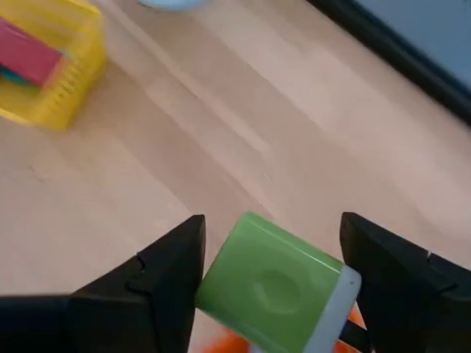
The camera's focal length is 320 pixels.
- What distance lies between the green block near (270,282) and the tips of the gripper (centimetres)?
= 3.0
